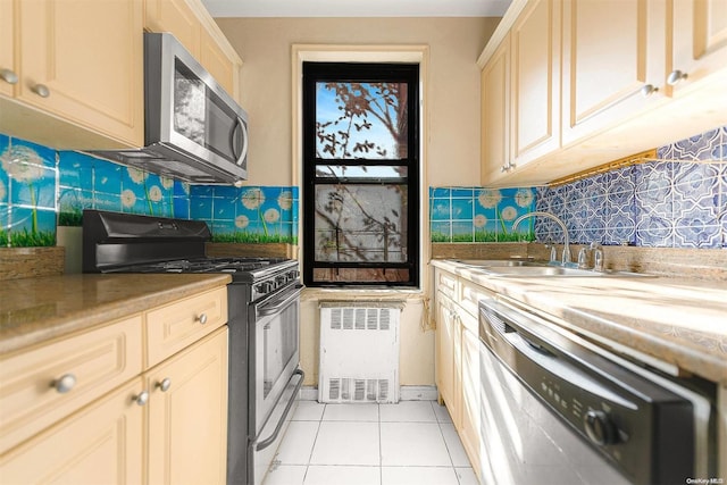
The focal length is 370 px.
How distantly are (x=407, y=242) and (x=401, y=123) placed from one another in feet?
2.87

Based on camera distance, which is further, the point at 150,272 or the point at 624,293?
the point at 150,272

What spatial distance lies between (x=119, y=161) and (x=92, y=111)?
682 mm

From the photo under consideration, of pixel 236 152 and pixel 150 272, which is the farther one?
pixel 236 152

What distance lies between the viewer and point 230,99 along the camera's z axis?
2.01 meters

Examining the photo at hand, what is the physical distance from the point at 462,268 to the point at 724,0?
1.21 m

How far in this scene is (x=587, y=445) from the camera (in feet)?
2.22

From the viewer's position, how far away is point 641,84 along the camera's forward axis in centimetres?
105

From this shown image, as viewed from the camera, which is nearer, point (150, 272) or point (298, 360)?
point (150, 272)

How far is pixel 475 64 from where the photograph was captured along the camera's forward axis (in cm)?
252

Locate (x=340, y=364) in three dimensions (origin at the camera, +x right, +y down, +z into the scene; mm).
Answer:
(-153, 799, 2445)

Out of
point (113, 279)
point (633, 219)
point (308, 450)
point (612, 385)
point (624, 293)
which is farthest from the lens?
point (308, 450)

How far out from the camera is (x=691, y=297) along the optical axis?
94 cm

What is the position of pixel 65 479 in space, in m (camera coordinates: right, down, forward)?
(-0.57, 0.45, 0.71)

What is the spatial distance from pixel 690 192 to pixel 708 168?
98 millimetres

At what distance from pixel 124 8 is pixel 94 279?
0.96m

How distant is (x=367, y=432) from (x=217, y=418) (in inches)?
39.4

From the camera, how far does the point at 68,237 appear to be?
1535 mm

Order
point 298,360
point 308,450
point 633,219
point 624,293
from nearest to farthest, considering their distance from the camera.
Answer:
point 624,293 < point 633,219 < point 308,450 < point 298,360

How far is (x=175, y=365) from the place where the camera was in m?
1.09

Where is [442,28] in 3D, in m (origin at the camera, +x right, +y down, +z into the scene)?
(0.53, -1.44, 2.51)

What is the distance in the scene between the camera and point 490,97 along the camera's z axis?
235cm

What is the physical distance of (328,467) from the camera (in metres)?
1.77
